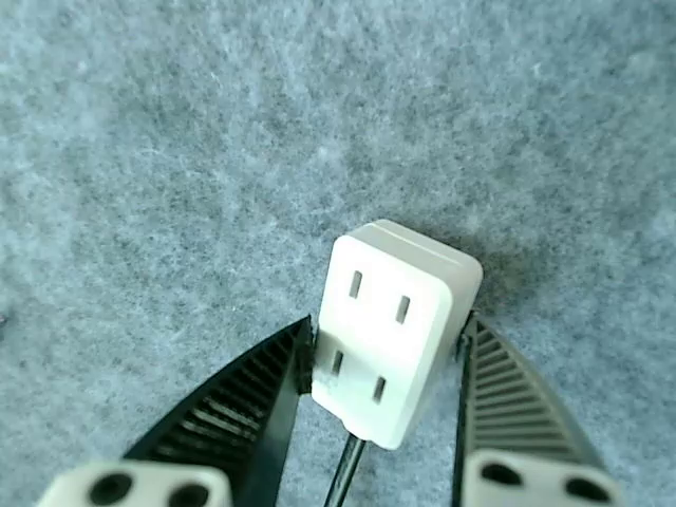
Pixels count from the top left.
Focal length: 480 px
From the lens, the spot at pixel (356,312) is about 110 mm away.
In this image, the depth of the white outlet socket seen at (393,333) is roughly 107 mm.
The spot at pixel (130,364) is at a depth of 144 mm.
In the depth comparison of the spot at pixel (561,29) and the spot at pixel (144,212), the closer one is the spot at pixel (561,29).
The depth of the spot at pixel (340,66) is 105 mm.
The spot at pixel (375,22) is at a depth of 101 mm.
